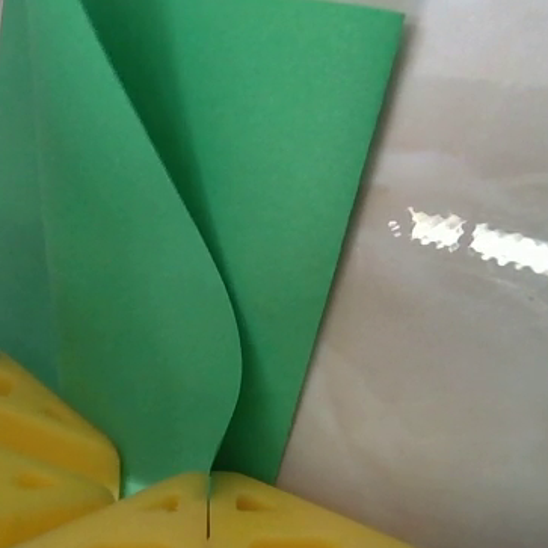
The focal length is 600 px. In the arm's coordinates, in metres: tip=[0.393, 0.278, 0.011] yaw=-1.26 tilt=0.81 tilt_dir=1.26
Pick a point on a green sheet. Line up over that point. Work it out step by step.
Green sheet: pixel (180, 135)
Where the gripper would land: (212, 502)
Error right in the picture ~ -0.005 m
Error up in the picture ~ 0.057 m
Picture right, in the arm's axes = (cos(yaw), sin(yaw)) = (cos(-1.26), sin(-1.26)) = (0.306, -0.952)
Picture up, in the arm's axes = (-sin(yaw), cos(yaw)) = (0.952, 0.306)
Move = error right * picture right + error up * picture up = -0.005 * (0.306, -0.952) + 0.057 * (0.952, 0.306) = (0.053, 0.022) m
Goal = tip + move = (0.393, 0.278) + (0.053, 0.022) = (0.446, 0.300) m
Length of the move = sqrt(0.053**2 + 0.022**2) = 0.057 m
Lined up before moving (within 0.02 m)? 0.057 >= 0.02, so no
